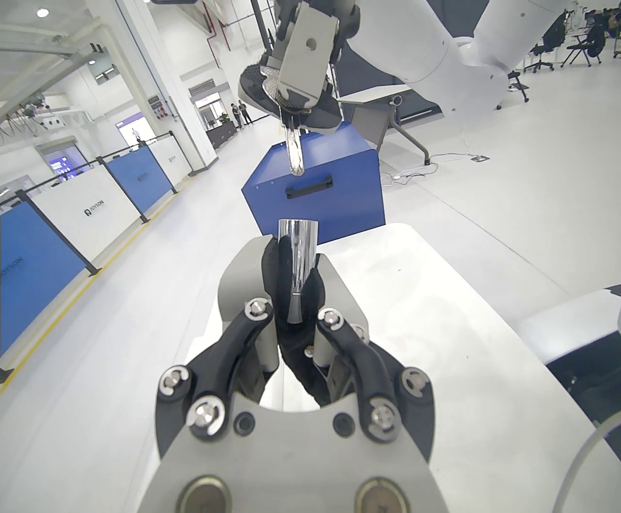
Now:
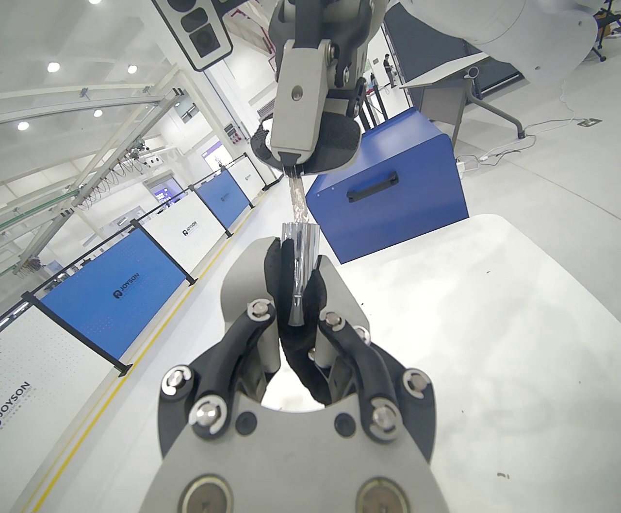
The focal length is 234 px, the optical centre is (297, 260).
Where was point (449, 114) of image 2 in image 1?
[373, 134]
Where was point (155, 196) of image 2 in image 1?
[50, 165]
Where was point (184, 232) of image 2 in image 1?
[87, 212]
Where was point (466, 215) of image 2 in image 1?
[384, 223]
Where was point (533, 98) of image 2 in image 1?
[439, 133]
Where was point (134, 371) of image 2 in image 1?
[17, 377]
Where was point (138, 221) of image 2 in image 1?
[26, 193]
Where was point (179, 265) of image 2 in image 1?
[77, 250]
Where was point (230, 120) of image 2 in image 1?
[156, 91]
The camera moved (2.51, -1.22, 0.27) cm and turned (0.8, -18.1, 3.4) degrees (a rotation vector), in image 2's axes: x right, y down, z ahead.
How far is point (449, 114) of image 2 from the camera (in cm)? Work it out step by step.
Match in image 1: (373, 134)
Lens distortion: too large to triangulate
Depth ~ 212.6 cm
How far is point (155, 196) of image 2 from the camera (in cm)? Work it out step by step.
Match in image 1: (50, 165)
Lens distortion: too large to triangulate
Depth ~ 554.6 cm
